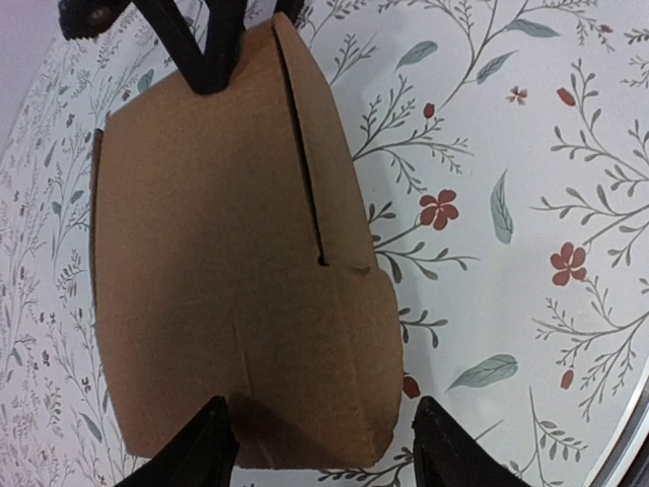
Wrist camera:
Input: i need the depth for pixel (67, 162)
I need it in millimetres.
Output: 262 mm
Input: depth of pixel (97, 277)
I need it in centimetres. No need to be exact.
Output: 13 cm
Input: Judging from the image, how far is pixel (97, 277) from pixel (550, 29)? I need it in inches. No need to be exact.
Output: 10 in
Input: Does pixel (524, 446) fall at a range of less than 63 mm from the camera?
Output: no
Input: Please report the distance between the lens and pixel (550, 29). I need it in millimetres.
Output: 133 mm
